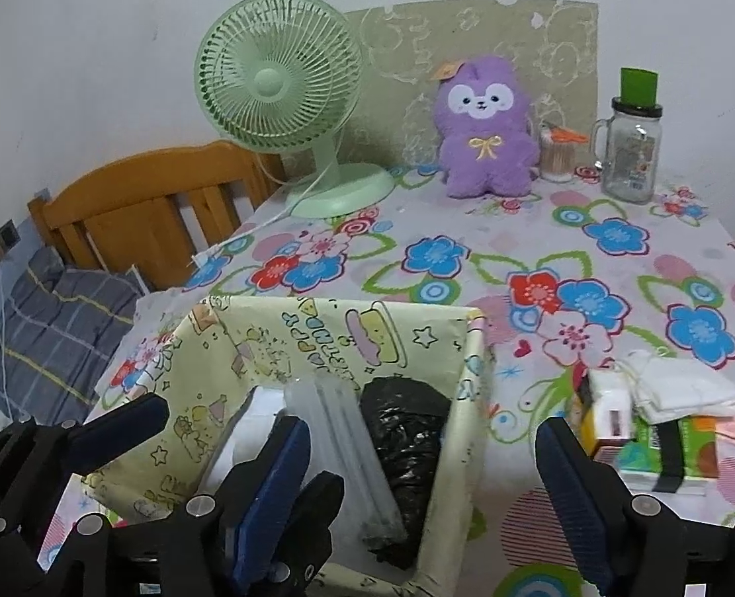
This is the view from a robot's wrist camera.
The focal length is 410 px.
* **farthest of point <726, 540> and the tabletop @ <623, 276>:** the tabletop @ <623, 276>
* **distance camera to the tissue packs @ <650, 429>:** 7.8 inches
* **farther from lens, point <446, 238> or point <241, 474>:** point <446, 238>
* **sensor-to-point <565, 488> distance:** 3.3 inches
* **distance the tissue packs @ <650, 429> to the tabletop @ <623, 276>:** 8.0 inches
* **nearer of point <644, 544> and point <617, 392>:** point <644, 544>
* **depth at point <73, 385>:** 28.2 inches
